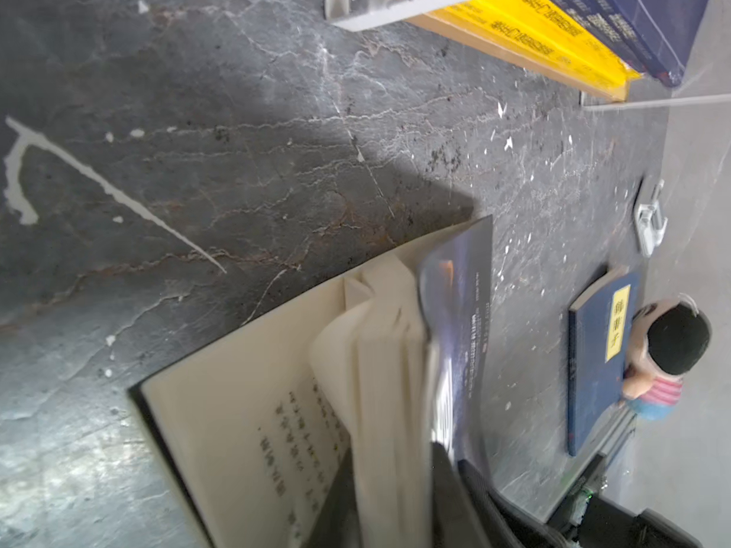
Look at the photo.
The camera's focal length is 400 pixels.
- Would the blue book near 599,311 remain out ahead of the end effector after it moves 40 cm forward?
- No.
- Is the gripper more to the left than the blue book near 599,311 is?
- Yes.
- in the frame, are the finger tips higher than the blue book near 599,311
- No.
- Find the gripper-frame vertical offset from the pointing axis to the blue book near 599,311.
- 17.6 cm down.
